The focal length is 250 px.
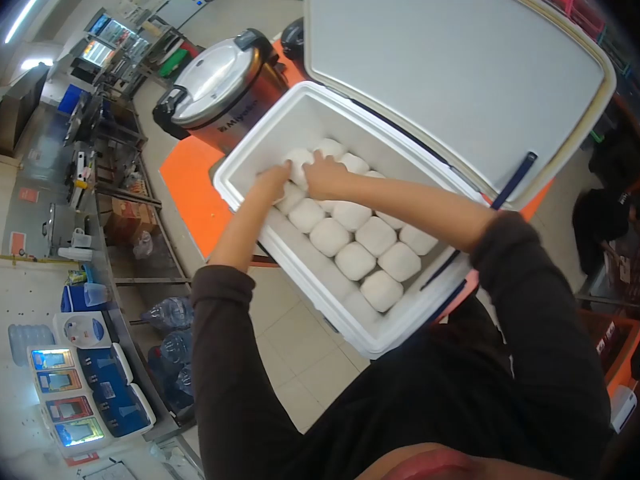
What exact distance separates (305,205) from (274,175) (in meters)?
0.17

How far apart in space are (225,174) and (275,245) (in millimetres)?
210

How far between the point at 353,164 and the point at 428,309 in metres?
0.38

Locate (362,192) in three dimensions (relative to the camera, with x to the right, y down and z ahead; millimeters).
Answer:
(58, -65, 329)

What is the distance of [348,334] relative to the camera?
374mm

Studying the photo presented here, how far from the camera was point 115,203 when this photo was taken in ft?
5.46

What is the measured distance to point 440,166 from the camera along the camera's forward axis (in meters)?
0.36

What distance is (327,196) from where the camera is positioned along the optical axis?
1.228 feet

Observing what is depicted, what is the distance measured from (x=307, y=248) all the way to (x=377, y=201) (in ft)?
1.03

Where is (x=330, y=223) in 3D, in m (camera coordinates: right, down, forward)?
(0.024, -0.038, 0.575)

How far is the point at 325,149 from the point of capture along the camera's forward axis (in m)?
0.62

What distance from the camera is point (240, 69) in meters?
0.55

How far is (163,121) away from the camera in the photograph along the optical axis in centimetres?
61.9

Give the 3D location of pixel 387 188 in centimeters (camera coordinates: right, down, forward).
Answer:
(8.7, -6.7, 30.2)

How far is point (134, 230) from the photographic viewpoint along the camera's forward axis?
182.7cm

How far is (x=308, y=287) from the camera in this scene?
40.1 centimetres

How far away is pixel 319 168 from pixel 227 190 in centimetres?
22.4
